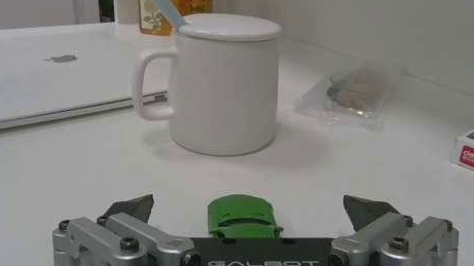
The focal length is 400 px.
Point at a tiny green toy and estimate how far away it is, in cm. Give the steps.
Pixel: (235, 216)
Edges: (208, 216), (274, 216)
Size in pixels = 274 − 208 = 66 px
Real size ≈ 3.6 cm
Depth = focal length × real size ÷ size in pixels = 400 × 3.6 ÷ 66 = 21.8 cm
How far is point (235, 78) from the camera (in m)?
0.29
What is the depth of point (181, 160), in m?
0.31
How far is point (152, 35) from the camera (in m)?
0.70
